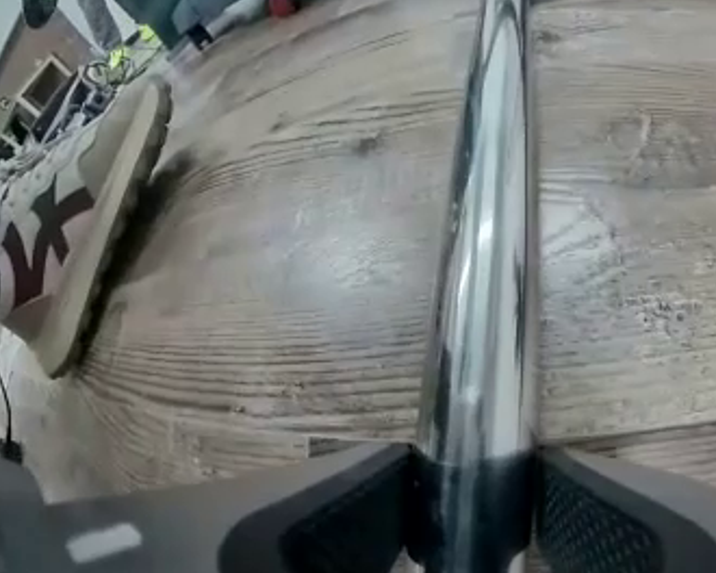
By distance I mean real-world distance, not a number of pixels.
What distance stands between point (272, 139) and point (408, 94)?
0.110 m

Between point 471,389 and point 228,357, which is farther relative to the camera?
point 228,357

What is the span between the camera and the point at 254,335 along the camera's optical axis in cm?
17.5

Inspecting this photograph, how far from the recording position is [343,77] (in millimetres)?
249

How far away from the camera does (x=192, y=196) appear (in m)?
0.277

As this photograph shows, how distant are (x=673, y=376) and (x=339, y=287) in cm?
14.5

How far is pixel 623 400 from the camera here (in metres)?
0.082

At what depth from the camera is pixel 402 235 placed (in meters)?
0.154

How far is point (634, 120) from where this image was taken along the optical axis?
117mm

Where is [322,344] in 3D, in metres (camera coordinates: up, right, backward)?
(-0.026, -0.016, -0.152)

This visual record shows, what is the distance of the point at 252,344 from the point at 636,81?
25.9 centimetres

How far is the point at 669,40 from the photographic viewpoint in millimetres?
123

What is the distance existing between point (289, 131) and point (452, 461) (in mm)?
243

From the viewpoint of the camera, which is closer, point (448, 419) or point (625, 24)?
point (448, 419)

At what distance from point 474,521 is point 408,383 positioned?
5.7cm

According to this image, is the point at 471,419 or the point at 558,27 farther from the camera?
the point at 558,27

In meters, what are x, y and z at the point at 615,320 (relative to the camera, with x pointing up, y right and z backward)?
(-0.012, 0.090, -0.092)

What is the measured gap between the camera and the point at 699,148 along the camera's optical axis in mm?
94

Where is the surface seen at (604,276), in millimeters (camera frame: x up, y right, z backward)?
(4, 92, -100)

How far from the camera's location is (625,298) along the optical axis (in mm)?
93

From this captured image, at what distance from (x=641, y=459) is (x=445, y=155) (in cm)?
16.3
